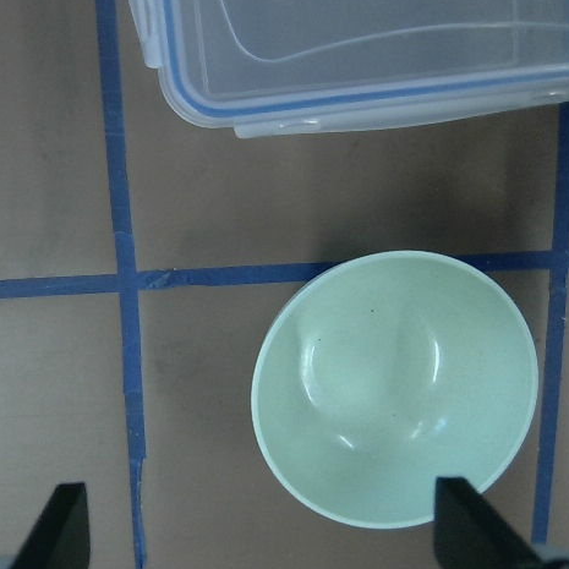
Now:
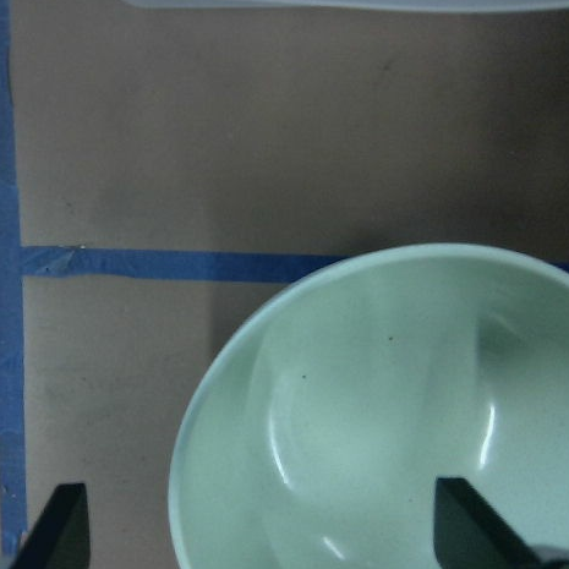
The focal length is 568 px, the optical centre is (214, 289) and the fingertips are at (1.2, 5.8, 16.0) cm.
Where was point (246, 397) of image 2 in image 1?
[287, 355]
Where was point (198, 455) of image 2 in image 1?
[265, 394]
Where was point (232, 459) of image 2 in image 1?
[281, 392]
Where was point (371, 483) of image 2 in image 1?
[368, 405]
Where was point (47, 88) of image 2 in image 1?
[149, 174]
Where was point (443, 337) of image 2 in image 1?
[405, 307]
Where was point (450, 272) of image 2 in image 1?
[405, 267]
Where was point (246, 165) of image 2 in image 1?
[274, 211]
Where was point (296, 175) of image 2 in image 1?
[305, 214]
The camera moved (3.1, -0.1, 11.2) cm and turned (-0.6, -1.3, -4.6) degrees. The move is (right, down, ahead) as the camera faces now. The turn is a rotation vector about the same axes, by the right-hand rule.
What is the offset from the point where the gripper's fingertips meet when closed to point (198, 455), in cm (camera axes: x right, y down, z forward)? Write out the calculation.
In image 1: (265, 394)
Lens distortion: small
Without the rotation = (265, 394) rotated by (0.6, 1.3, 4.6) degrees = (270, 392)
Parallax in x = 270 − 198 = 72 px
Pixels from centre = 270 − 214 = 56 px
Depth = (focal length × move right − pixels from centre × move ahead) / parallax = (568 × 3.1 − 56 × 11.2) / 72 = (1760.8 − 627.2) / 72 = 1133.6 / 72 = 15.7 cm
Right of the camera = (x − centre x) × depth / focal length = (198 − 214) × 15.7 / 568 = -0.4 cm
Down from the camera = (y − centre y) × depth / focal length = (455 − 289) × 15.7 / 568 = 4.6 cm
Offset = (right, down, depth) − fingertips = (-0.4, 4.6, 15.7) − (1.2, 5.8, 16.0) = (-1.6, -1.2, -0.3) cm
Between the fingers? maybe
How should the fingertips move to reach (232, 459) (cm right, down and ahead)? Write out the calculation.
In image 1: (281, 392)
Lens distortion: small
Without the rotation = (281, 392) rotated by (0.6, 1.3, 4.6) degrees = (286, 392)
Parallax in y = 392 − 459 = -67 px
Pixels from centre = 392 − 289 = 103 px
Depth = (focal length × move down − pixels from centre × move ahead) / parallax = (568 × (-0.1) − 103 × 11.2) / (-67) = (-56.8 − 1153.6) / (-67) = -1210.4 / (-67) = 18.1 cm
Right of the camera = (x − centre x) × depth / focal length = (232 − 214) × 18.1 / 568 = 0.6 cm
Down from the camera = (y − centre y) × depth / focal length = (459 − 289) × 18.1 / 568 = 5.4 cm
Offset = (right, down, depth) − fingertips = (0.6, 5.4, 18.1) − (1.2, 5.8, 16.0) = (-0.6, -0.4, 2.1) cm
Between the fingers? no
